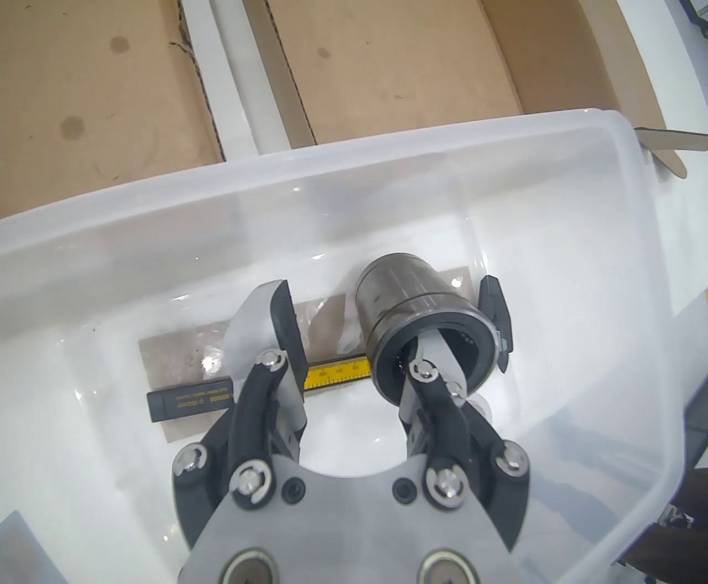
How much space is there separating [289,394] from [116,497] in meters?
0.140

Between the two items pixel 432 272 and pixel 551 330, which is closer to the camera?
pixel 432 272

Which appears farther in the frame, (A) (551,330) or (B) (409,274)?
(A) (551,330)

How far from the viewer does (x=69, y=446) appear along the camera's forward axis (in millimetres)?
129

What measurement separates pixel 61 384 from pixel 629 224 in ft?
1.579

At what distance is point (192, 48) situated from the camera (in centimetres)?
14.8

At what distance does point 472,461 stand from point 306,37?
0.248 m

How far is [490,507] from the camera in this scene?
0.060 m

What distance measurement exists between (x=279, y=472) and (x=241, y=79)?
209mm

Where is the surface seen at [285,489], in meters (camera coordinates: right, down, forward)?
(-0.015, 0.044, 0.060)

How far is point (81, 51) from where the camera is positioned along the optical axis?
130mm

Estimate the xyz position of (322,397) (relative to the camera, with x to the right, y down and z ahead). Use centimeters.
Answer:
(-1.7, 5.9, 16.7)

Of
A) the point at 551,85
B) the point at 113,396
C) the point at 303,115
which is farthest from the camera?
the point at 551,85

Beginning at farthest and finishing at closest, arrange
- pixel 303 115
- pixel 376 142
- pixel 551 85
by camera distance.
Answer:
1. pixel 551 85
2. pixel 303 115
3. pixel 376 142

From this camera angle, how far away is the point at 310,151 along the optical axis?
0.229 ft

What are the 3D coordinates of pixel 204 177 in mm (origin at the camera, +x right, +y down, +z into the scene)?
(-35, -31, 63)

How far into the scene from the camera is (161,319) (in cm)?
14.3

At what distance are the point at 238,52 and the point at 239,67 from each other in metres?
0.011

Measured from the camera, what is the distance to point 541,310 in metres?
0.218

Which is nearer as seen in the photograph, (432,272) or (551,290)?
(432,272)

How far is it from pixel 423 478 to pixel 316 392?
0.372 ft

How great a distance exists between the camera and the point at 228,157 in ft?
0.505

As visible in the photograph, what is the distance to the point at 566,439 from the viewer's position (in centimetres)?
22.2
